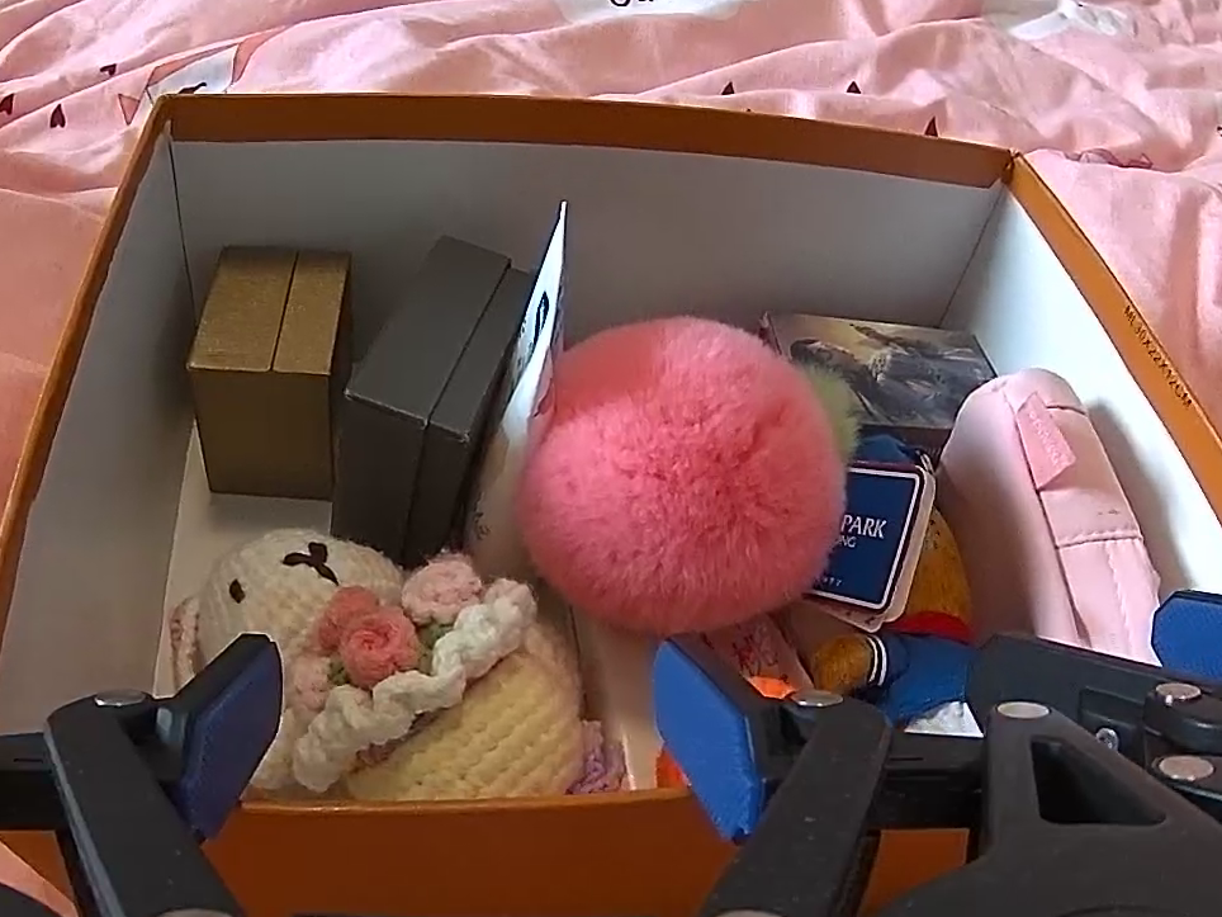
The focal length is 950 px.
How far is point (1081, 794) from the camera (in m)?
0.074
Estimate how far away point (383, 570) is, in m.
0.223
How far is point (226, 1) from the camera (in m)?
0.551
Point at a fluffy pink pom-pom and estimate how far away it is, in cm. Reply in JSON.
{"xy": [683, 471], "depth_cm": 20.7}
